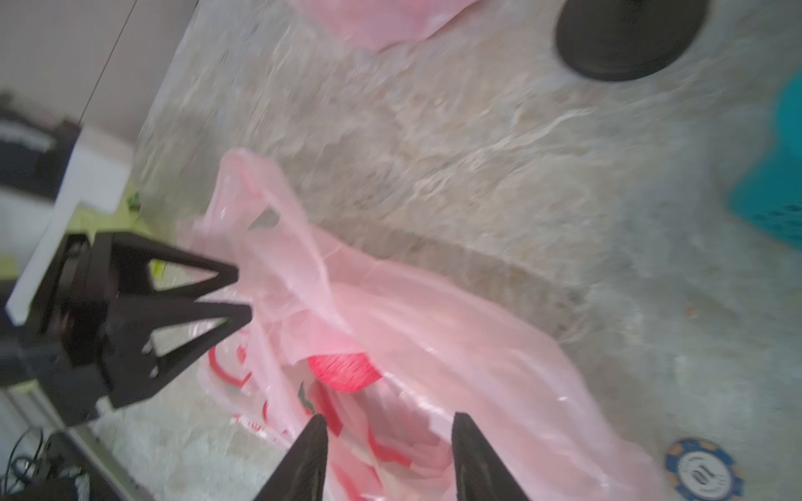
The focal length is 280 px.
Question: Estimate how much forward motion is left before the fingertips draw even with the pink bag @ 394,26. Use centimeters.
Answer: 36.6 cm

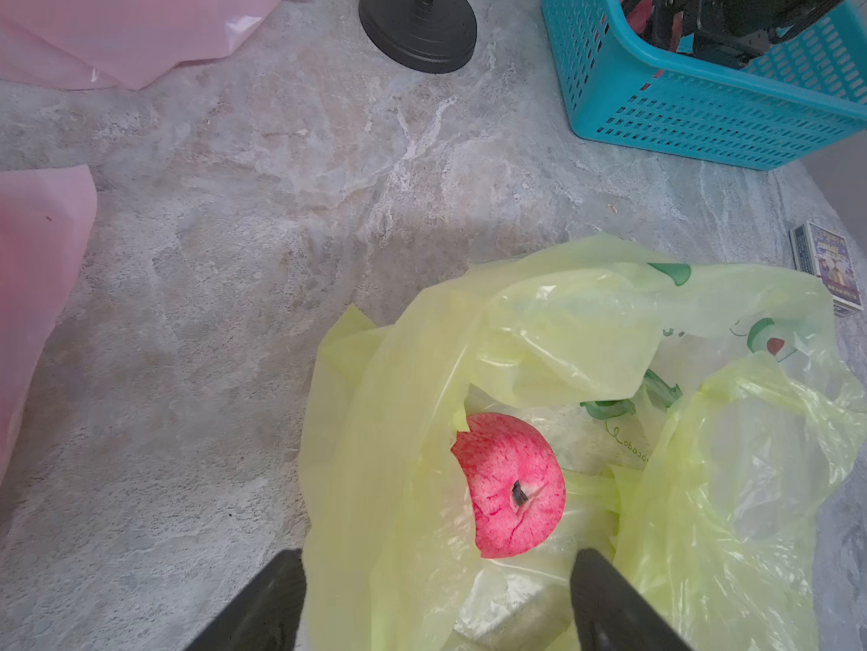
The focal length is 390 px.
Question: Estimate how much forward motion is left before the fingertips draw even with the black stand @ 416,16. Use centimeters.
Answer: 37.2 cm

